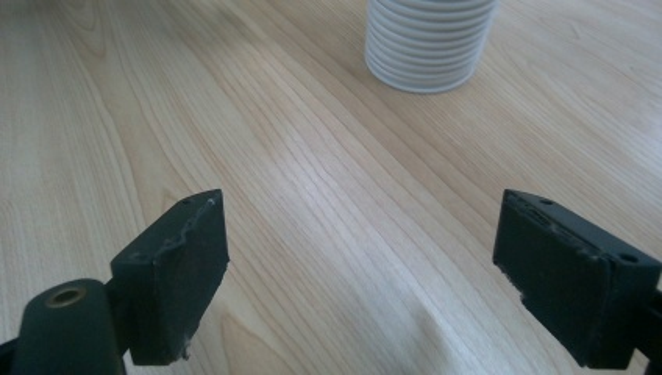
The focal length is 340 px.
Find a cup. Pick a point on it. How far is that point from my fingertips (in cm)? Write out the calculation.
Where the fingertips would meet: at (357, 206), depth: about 11.2 cm
Cup: at (427, 35), depth: about 17.5 cm
Ahead = object depth - fingertip depth = 17.5 - 11.2 = 6.3 cm
Right of the fingertips: about 4.1 cm
Down from the fingertips: about -8.5 cm
Total distance = sqrt(ahead^2 + right^2 + down^2) = sqrt(6.3^2 + 4.1^2 + (-8.5)^2) = 11.3 cm
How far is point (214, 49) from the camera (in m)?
0.24
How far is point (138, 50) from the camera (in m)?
0.24
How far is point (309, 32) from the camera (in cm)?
24.8
